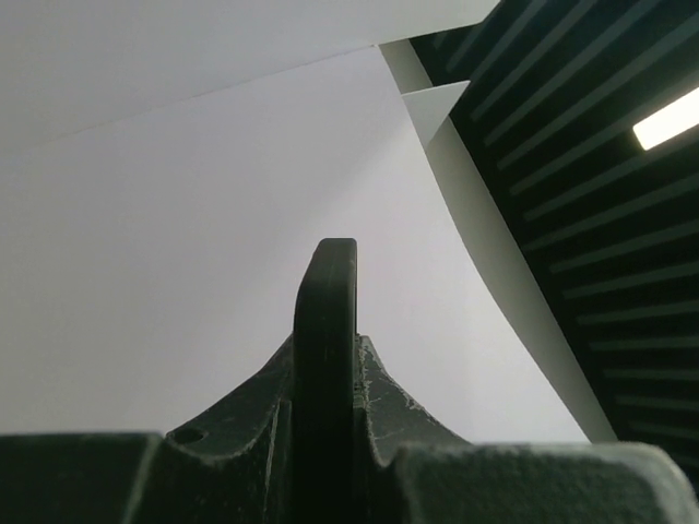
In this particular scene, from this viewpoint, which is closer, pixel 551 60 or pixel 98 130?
pixel 98 130

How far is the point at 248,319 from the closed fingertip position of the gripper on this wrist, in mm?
680

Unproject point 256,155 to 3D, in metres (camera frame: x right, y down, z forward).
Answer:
(-0.176, -0.201, 0.890)

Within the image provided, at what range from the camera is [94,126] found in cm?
81.5

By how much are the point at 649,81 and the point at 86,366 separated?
2.232 meters

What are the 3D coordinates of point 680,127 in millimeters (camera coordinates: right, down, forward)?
(1245, -507, 1731)

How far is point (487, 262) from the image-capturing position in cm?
259.6

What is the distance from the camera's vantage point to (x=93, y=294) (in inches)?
29.80

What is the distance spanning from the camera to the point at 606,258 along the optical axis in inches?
92.70

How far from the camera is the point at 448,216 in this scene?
0.963 metres

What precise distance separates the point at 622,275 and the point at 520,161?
817 mm

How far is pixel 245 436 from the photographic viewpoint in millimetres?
72

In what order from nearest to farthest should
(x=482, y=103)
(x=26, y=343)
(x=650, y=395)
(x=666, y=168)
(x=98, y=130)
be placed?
(x=26, y=343)
(x=98, y=130)
(x=666, y=168)
(x=650, y=395)
(x=482, y=103)

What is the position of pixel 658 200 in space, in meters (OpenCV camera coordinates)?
(1.355, -0.271, 2.026)

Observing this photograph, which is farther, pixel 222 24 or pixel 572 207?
pixel 572 207

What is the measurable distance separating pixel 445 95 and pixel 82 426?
1.083 meters

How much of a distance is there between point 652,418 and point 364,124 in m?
2.351

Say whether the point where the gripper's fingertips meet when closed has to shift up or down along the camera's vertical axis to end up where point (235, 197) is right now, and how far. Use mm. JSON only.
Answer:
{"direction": "up", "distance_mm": 144}

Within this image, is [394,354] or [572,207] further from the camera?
[572,207]

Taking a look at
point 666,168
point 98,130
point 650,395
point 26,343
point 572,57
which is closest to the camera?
point 26,343

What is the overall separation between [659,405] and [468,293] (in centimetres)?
204.4

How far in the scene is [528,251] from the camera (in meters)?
2.747

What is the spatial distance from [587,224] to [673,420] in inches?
41.89

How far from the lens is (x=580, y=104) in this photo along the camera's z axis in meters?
2.195

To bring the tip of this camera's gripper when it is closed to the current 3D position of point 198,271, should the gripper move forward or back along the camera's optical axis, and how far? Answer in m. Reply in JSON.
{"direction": "forward", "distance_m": 0.658}

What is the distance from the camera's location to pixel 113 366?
734 mm

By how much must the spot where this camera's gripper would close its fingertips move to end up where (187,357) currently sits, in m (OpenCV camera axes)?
(-0.258, 0.130, 0.615)
